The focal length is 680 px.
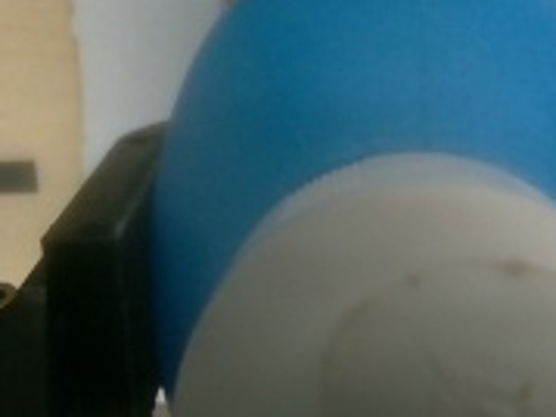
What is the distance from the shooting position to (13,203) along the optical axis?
456mm

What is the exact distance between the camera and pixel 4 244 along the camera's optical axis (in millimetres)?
464

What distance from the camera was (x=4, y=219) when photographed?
0.459 meters

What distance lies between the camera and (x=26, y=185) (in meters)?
0.451

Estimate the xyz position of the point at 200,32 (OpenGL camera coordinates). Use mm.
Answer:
(-46, 105, -398)

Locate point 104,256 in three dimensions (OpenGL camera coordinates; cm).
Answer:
(-1.9, -0.5, -7.6)

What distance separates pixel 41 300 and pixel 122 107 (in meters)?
0.361

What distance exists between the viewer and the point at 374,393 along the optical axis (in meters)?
0.053

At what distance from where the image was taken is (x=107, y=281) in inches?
3.04

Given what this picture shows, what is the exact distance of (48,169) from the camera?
446mm

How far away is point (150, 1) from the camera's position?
0.398m

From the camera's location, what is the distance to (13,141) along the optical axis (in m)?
0.444

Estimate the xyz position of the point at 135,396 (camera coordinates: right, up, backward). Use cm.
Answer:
(-1.7, -2.2, -8.2)
